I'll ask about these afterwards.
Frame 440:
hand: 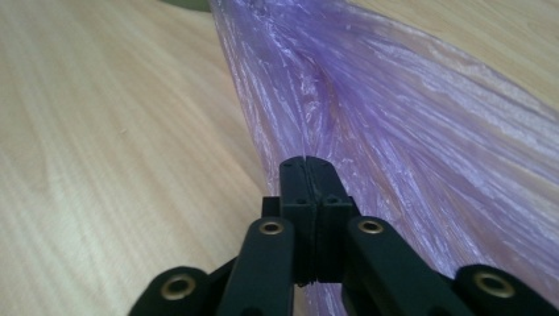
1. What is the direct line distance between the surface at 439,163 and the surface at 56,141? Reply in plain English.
Roughly 6.7 in.
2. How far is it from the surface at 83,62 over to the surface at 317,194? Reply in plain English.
Looks like 6.0 in.
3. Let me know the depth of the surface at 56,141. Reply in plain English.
Close to 5.1 in.
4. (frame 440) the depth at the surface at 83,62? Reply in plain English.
It's about 6.1 in away.
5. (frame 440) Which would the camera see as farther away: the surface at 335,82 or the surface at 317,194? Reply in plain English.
My answer is the surface at 335,82.
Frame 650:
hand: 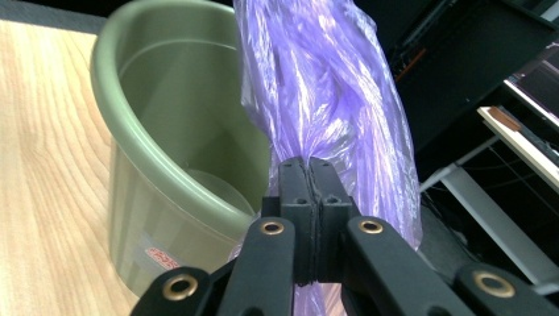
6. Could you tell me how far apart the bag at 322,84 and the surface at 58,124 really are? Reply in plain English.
Close to 12.3 in.
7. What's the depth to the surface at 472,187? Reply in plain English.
It's about 66.8 in away.
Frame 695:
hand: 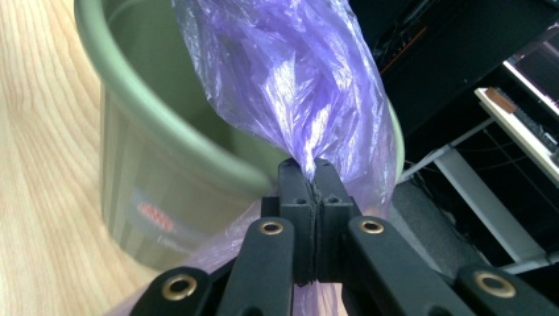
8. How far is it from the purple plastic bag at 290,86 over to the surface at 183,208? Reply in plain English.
My estimate is 3.5 in.
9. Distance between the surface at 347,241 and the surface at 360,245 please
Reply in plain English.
About 0.3 in, straight-line.
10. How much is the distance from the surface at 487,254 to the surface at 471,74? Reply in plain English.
Best guess: 47.8 in.
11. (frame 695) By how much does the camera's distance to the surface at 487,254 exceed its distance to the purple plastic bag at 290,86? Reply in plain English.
Close to 68.5 in.
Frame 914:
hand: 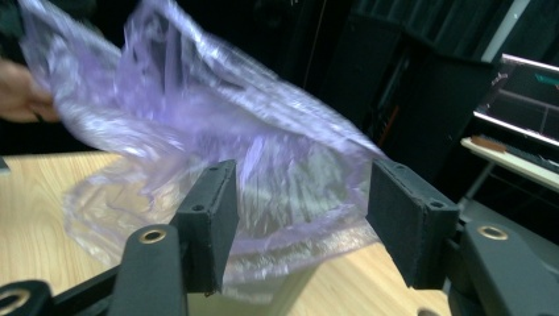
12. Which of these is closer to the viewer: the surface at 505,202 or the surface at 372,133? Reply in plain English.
That would be the surface at 505,202.
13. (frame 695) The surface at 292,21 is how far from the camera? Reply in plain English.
It's 5.0 in away.
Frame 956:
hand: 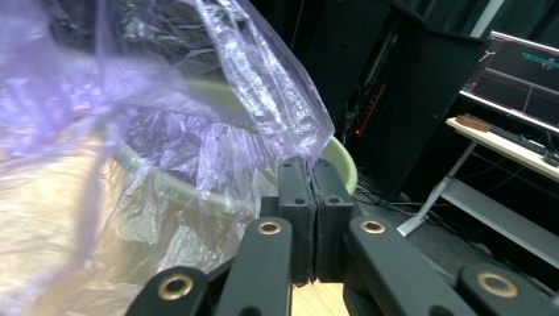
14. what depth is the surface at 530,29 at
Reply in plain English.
Roughly 63.5 in from the viewpoint.
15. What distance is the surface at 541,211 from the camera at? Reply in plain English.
About 62.7 in from the camera.
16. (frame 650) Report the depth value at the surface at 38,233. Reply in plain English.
9.5 in or so.
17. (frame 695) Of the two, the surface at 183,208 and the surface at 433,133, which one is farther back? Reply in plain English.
It would be the surface at 433,133.
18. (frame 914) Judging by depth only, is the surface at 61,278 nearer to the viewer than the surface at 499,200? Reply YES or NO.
YES
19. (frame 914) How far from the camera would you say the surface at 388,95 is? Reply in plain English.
It's 80.0 in away.
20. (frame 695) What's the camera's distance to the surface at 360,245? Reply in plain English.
It's about 2.4 in away.
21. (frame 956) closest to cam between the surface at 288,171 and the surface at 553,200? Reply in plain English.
The surface at 288,171, I think.
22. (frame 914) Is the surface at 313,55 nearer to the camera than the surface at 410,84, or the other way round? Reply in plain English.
That would be the surface at 313,55.
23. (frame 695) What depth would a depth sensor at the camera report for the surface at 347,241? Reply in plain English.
It's 2.7 in away.
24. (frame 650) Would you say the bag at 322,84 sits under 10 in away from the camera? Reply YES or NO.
YES
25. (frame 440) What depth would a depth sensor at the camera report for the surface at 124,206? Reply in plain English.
Roughly 4.6 in.
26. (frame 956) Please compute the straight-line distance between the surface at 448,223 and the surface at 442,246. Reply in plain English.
Close to 10.4 in.
